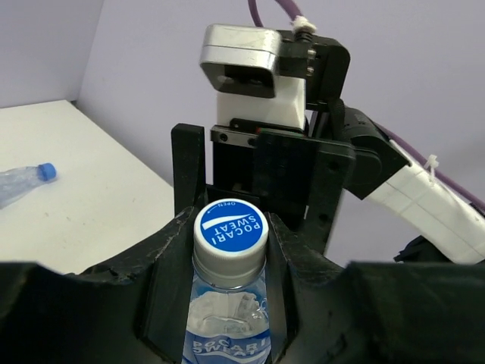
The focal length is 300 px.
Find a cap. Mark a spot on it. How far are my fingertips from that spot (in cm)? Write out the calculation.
Where the fingertips would meet: at (230, 218), depth: about 14.9 cm
Cap: at (231, 227), depth: about 11.4 cm
Forward = object depth - fingertip depth = 11.4 - 14.9 = -3.5 cm
Right of the fingertips: about 0.2 cm
Down from the fingertips: about -0.1 cm
Total distance = sqrt(forward^2 + right^2 + down^2) = sqrt((-3.5)^2 + 0.2^2 + (-0.1)^2) = 3.5 cm
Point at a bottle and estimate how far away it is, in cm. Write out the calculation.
Location: (228, 324)
Edge pixels: (193, 281), (264, 281)
Size in the image = 264 - 193 = 71 px
Actual size: about 3.0 cm
Depth = focal length * actual size / size in the image = 300 * 3.0 / 71 = 12.7 cm
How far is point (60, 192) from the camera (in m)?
0.595
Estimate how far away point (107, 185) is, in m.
0.676
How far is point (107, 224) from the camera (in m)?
0.603
